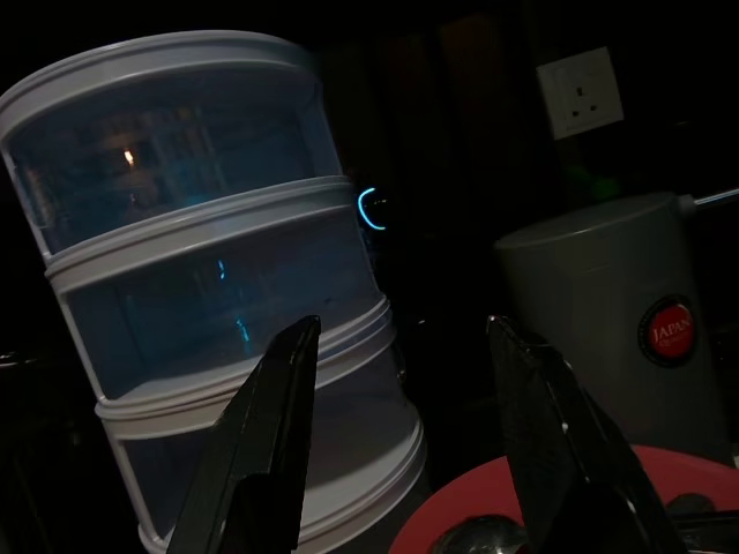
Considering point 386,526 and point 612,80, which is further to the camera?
point 612,80

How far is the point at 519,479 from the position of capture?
85 millimetres

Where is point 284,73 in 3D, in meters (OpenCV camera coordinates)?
(-0.062, -0.148, 0.327)

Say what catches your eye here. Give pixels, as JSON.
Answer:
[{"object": "white stacked container", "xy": [218, 287]}]

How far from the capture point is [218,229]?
0.872 feet

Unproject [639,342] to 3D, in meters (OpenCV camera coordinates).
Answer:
(0.180, 0.042, 0.306)

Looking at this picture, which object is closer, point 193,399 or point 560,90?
point 193,399

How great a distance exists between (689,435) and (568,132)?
0.327 meters

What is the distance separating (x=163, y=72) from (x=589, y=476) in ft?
0.931

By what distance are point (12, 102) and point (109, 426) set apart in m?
0.213

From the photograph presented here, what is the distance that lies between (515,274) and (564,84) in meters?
0.280

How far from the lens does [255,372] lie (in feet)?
0.268

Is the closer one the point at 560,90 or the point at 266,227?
the point at 266,227

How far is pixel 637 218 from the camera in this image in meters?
0.298

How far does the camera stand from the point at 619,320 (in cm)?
30.5

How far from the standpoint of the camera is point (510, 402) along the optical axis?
9.1 cm

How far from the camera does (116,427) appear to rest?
0.299 metres

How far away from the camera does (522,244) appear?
32.9 centimetres
